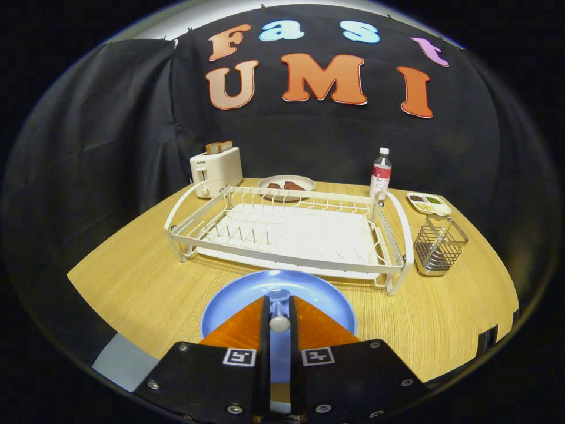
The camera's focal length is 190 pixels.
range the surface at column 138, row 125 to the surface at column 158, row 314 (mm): 862
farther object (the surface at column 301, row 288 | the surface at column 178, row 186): surface at column 178, row 186
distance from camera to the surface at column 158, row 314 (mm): 204
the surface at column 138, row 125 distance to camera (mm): 586
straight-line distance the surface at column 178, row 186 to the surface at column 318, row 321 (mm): 956
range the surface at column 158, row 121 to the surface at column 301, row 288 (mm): 964
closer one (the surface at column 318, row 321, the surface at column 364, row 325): surface at column 318, row 321
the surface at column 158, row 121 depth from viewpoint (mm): 670
